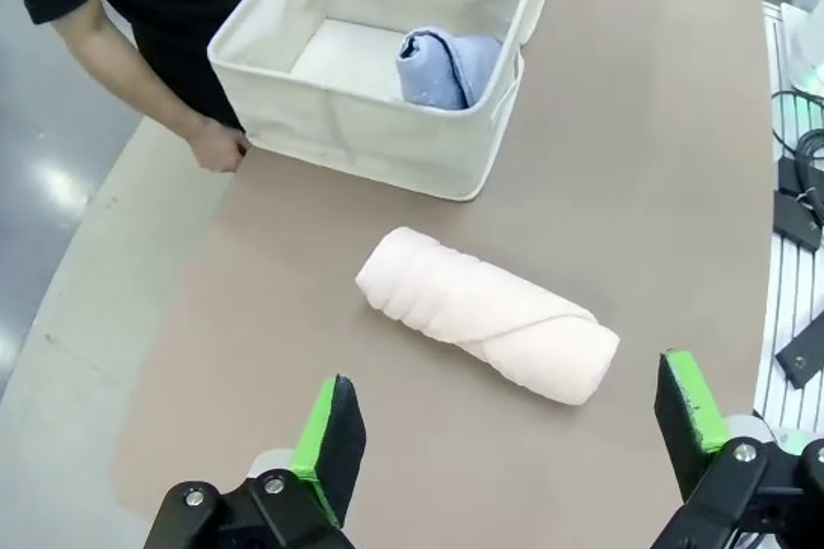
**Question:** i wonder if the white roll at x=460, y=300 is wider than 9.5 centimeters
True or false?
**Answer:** false

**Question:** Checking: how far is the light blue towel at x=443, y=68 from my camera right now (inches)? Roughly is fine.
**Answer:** I'd estimate 18 inches.

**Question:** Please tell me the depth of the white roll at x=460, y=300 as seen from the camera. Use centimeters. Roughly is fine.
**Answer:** I'd estimate 44 centimeters.

